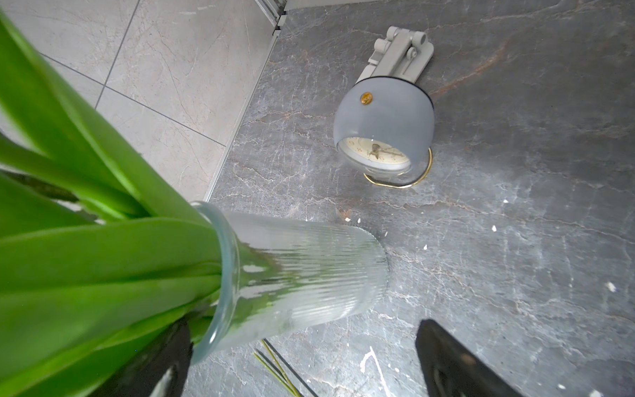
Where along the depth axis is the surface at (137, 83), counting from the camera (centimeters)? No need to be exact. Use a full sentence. Along the camera's viewing axis, the surface at (137, 83) is 35 centimeters out.
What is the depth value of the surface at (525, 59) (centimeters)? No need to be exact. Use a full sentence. The distance from the camera to the surface at (525, 59) is 23 centimeters.
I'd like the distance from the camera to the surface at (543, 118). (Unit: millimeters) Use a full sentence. The estimated depth of the surface at (543, 118) from the camera is 213 millimeters.
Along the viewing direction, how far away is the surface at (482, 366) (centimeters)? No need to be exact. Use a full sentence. Looking through the camera, the surface at (482, 366) is about 7 centimeters away.
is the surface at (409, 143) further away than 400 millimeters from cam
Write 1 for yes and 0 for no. 0
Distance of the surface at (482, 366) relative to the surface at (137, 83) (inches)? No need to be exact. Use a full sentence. Between the surface at (137, 83) and the surface at (482, 366), the distance is 19 inches.
